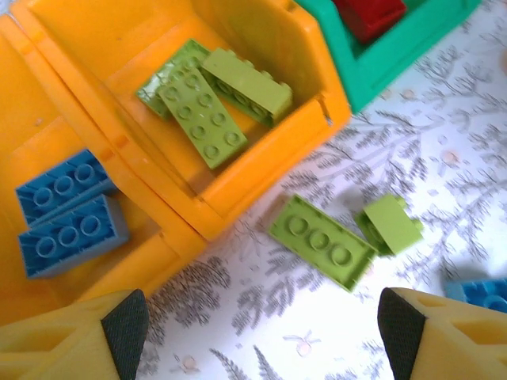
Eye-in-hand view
Reading the picture like a line of English text, which of the blue brick at (90, 229) or the lime green lego at (302, 227) would you reach last?
The lime green lego
Seen from the camera, does reaching the lime green brick at (250, 89) from its right put the hand between the blue brick at (90, 229) and the lime green brick at (250, 89)?
No
